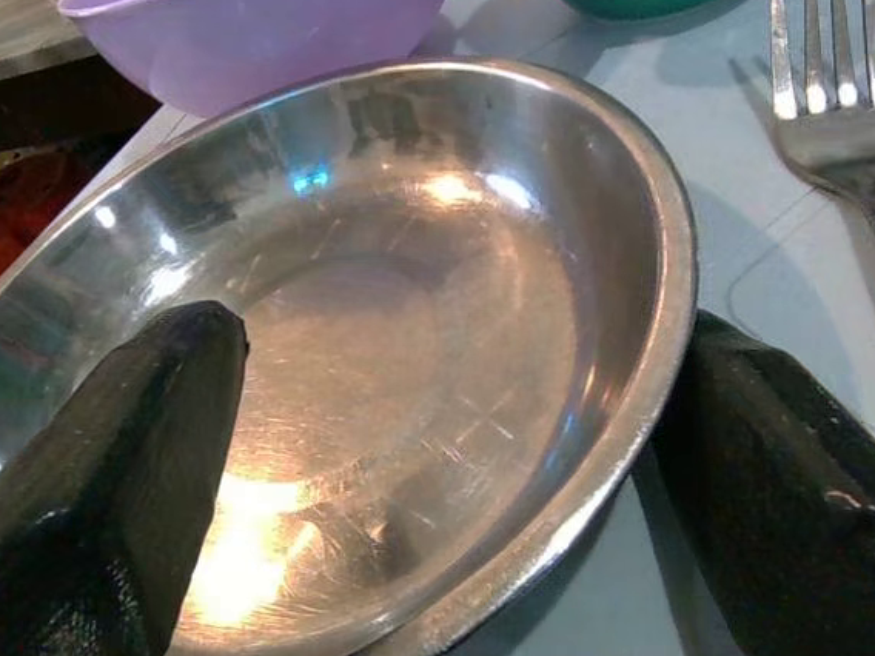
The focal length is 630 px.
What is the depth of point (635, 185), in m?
0.111
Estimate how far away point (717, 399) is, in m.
0.074
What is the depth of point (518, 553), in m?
0.071
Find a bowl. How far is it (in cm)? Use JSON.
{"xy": [210, 33], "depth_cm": 17.7}
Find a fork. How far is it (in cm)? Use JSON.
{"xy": [843, 140], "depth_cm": 12.7}
